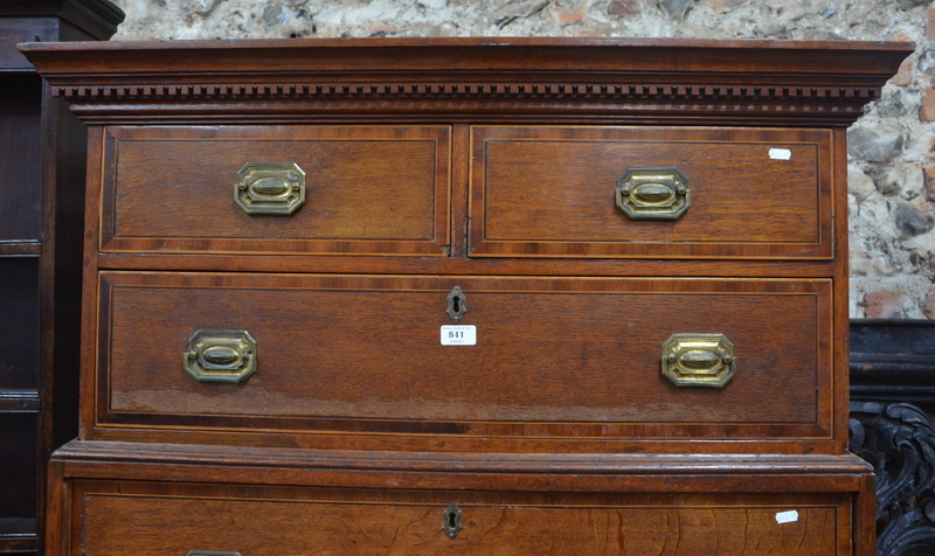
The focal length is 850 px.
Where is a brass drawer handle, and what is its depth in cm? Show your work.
Location: (653, 194)
Edges: (616, 193), (691, 194)
Size in pixels = √((691 - 616)² + (194 - 193)²) = 75 px
True size ≈ 9.4 cm
Depth = focal length · true size / size in pixels = 850 · 9.4 / 75 = 106.5 cm
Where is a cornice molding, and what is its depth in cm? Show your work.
Location: (473, 89)
Edges: (53, 89), (877, 95)
Size in pixels = √((877 - 53)² + (95 - 89)²) = 824 px
True size ≈ 103.1 cm
Depth = focal length · true size / size in pixels = 850 · 103.1 / 824 = 106.4 cm
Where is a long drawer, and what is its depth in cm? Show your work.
Location: (482, 382)
Edges: (102, 347), (826, 359)
Size in pixels = √((826 - 102)² + (359 - 347)²) = 724 px
True size ≈ 92.1 cm
Depth = focal length · true size / size in pixels = 850 · 92.1 / 724 = 108.1 cm
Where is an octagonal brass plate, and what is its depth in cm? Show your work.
Location: (699, 360)
Edges: (663, 358), (736, 362)
Size in pixels = √((736 - 663)² + (362 - 358)²) = 73 px
True size ≈ 9.2 cm
Depth = focal length · true size / size in pixels = 850 · 9.2 / 73 = 107.1 cm
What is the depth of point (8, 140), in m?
1.45
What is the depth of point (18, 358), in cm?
142.6
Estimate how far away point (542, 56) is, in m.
1.05
